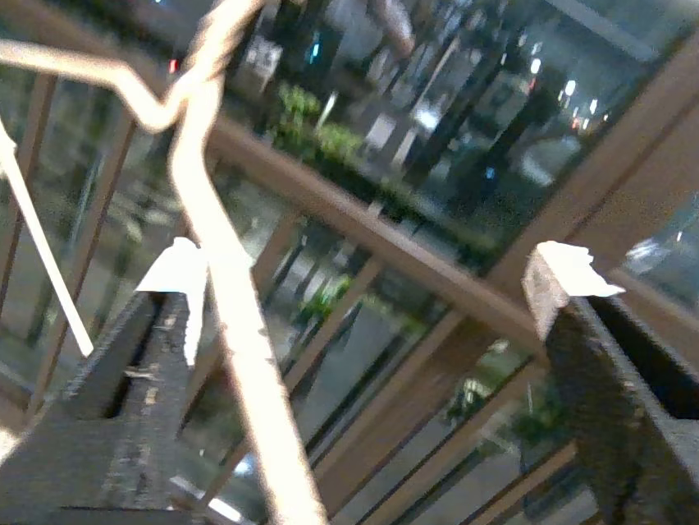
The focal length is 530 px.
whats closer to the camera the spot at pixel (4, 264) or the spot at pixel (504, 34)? The spot at pixel (504, 34)
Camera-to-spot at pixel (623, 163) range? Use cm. Approximately 56 centimetres
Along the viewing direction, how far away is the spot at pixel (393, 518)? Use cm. Approximately 92 centimetres
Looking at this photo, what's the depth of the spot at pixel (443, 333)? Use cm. Approximately 71 centimetres
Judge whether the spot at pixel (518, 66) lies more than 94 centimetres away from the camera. Nope
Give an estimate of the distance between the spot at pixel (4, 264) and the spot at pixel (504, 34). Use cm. Approximately 86 centimetres
